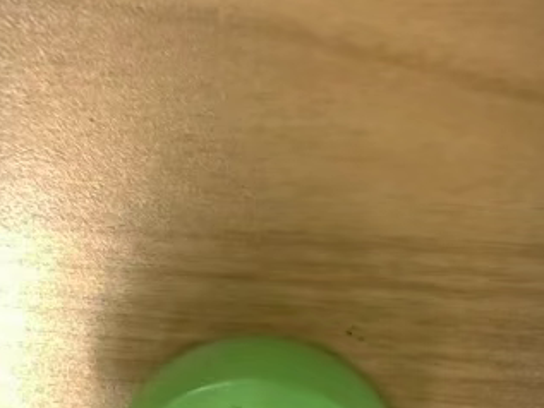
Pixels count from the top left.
the spot at <145, 64> observed depth ... 0.118 m
range to the spot at <57, 150> ... 0.120 m
the spot at <362, 117> depth from viewpoint ... 0.119 m
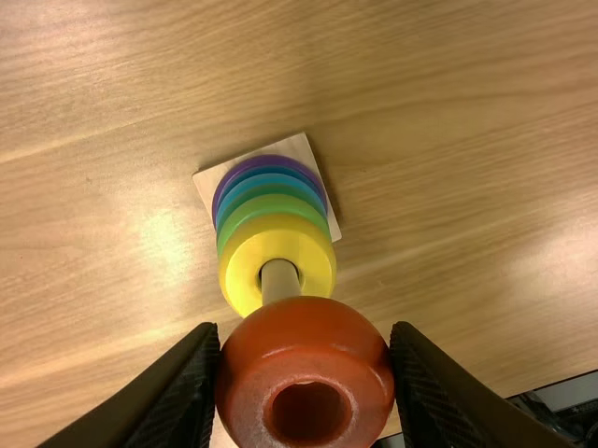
the peg at <279, 283> observed depth ... 0.128 m
range to the spot at <323, 335> ... 0.077 m
the spot at <456, 384> depth from viewpoint ... 0.061 m
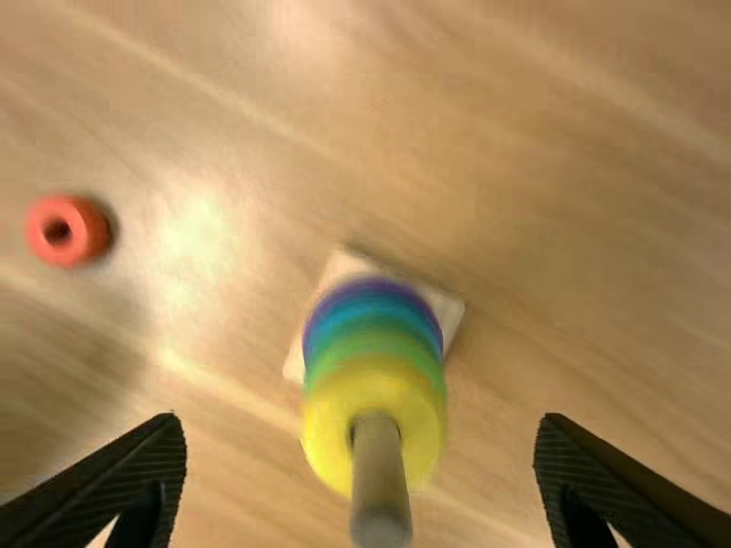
the peg at <382, 484> observed depth ... 0.109 m
range to the spot at <623, 29> ... 0.251 m
the spot at <391, 193> depth from viewpoint ... 0.267 m
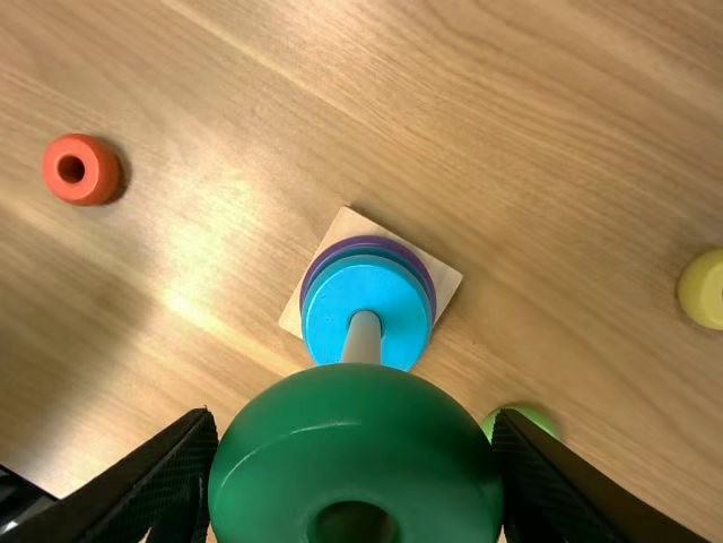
the peg at <363, 339> observed depth ... 0.165 m
range to the spot at <359, 132> ... 0.268 m
the spot at <398, 294> depth from viewpoint ... 0.199 m
